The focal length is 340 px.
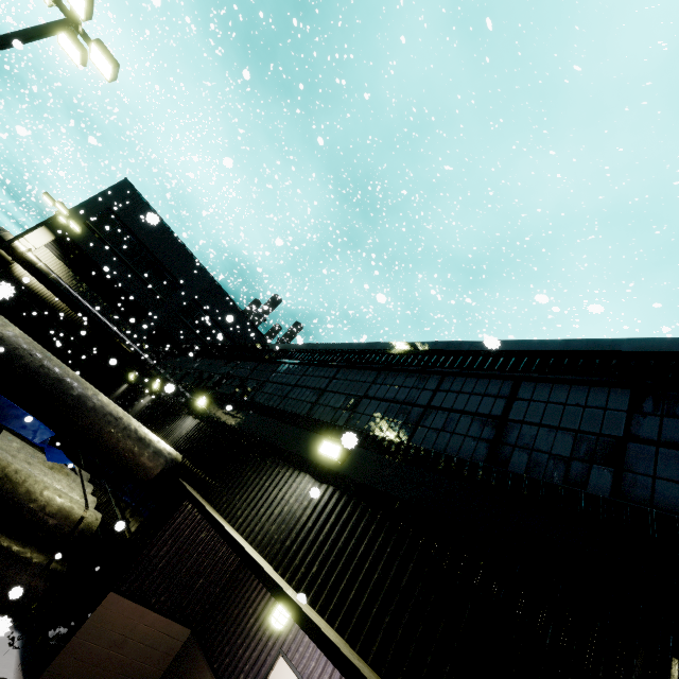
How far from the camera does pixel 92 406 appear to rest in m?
7.14

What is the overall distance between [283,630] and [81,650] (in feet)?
11.4

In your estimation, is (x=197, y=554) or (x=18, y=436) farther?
(x=18, y=436)

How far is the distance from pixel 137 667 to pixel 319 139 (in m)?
10.9

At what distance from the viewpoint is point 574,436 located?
12.5 ft

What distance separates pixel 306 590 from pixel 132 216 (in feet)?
90.8

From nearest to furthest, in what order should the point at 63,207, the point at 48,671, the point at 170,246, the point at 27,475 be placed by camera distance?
the point at 48,671 < the point at 27,475 < the point at 63,207 < the point at 170,246

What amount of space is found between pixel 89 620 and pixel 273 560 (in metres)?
4.09

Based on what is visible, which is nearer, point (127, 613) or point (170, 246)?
point (127, 613)

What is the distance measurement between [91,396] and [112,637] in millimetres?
4452

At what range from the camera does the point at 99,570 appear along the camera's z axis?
6809 millimetres

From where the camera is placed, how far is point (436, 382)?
18.6ft

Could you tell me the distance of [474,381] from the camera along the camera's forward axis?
5223 mm

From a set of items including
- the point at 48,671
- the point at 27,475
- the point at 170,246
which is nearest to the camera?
the point at 48,671

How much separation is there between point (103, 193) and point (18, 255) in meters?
6.73

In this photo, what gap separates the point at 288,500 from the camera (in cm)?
534

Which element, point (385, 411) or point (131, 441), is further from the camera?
point (131, 441)

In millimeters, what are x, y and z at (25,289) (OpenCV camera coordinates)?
(-19147, -3078, 20734)

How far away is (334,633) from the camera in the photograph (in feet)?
11.2

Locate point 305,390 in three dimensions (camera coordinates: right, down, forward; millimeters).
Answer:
(-799, 1193, 7871)

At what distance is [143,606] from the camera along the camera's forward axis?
6.37m

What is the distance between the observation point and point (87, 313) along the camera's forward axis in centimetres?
2147

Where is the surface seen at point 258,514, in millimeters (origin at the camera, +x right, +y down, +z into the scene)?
(-1309, 2815, 5477)
